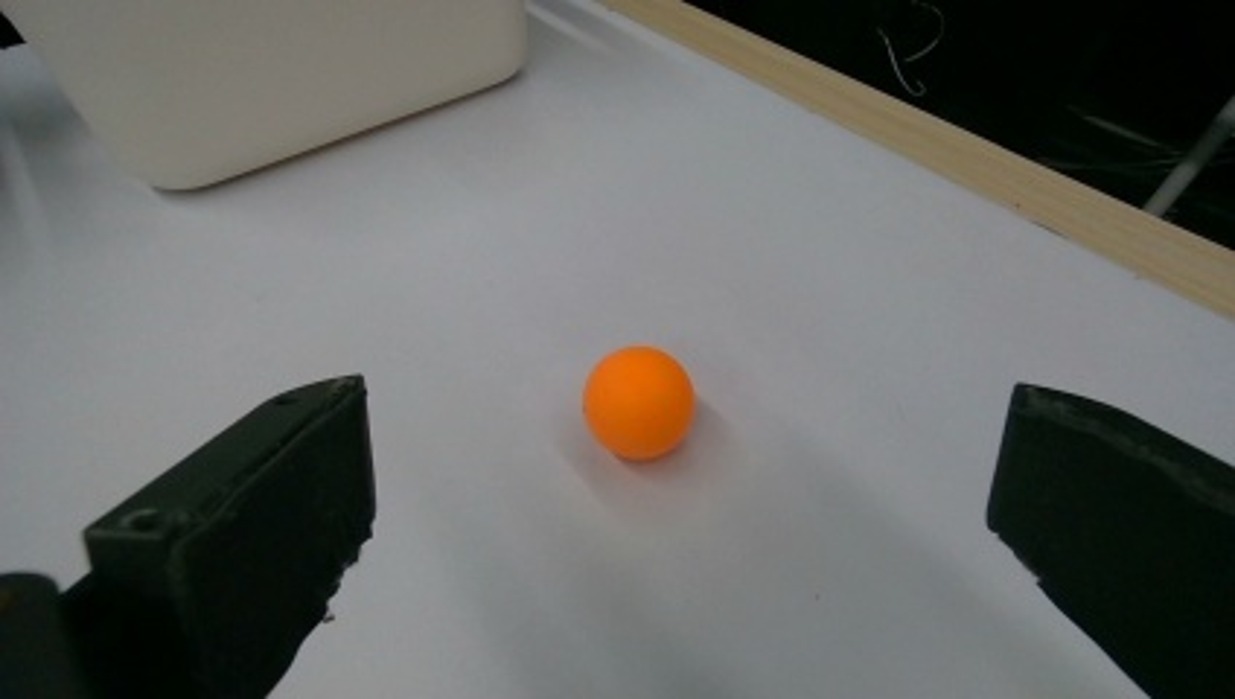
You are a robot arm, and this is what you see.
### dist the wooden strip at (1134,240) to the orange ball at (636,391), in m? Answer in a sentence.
The direct distance between the wooden strip at (1134,240) and the orange ball at (636,391) works out to 0.322 metres.

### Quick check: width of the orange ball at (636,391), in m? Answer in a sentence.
The estimated width of the orange ball at (636,391) is 0.038 metres.

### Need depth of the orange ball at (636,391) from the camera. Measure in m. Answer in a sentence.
The camera is separated from the orange ball at (636,391) by 0.210 metres.

